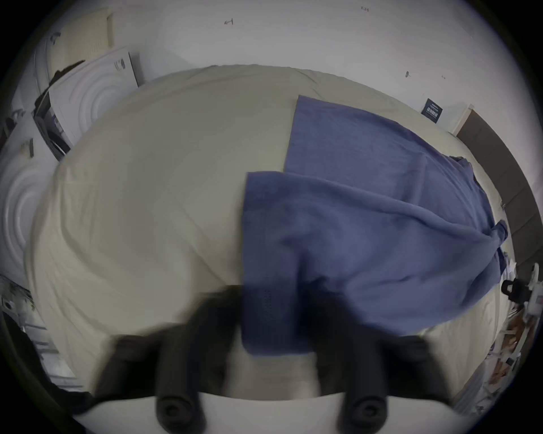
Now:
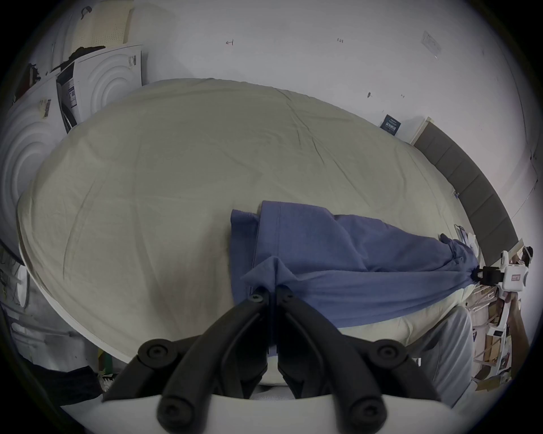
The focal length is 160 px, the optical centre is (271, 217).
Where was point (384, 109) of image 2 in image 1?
[425, 92]
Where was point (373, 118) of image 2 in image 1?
[413, 102]
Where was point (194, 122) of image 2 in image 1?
[163, 155]
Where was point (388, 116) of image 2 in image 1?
[429, 100]
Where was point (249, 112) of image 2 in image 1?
[255, 115]
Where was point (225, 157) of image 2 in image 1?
[200, 258]
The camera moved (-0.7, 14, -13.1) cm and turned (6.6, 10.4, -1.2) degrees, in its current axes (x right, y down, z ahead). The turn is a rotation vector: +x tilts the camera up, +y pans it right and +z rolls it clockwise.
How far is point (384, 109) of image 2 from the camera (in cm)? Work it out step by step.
Same point in image 1: (425, 92)
Lens distortion: too large to triangulate
Depth by eye: about 83.1 cm
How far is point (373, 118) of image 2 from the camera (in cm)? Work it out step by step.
Same point in image 1: (413, 102)
Lens distortion: too large to triangulate
Depth by eye: about 91.1 cm
